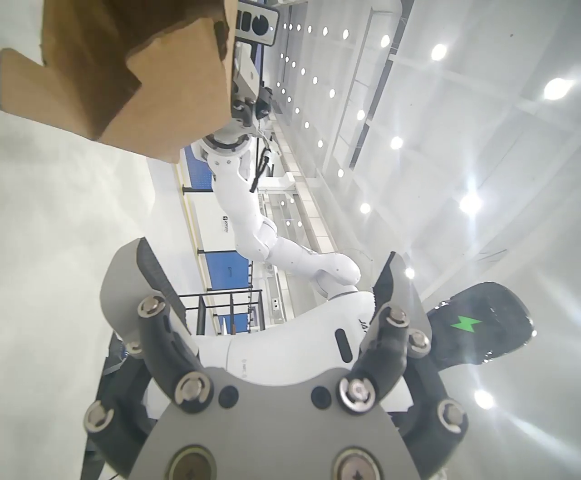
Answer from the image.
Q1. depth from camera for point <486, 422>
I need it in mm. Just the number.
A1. 3027

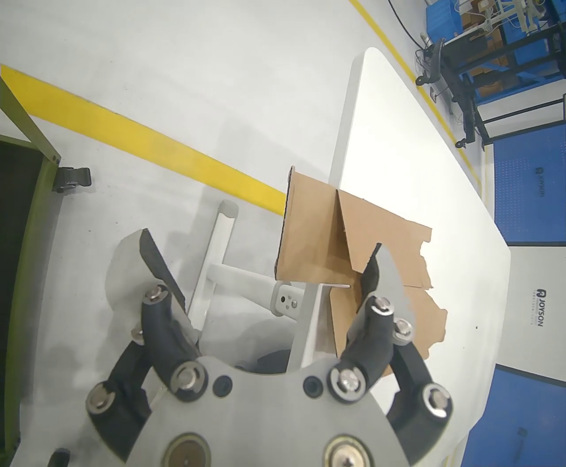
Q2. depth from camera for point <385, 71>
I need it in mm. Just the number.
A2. 221

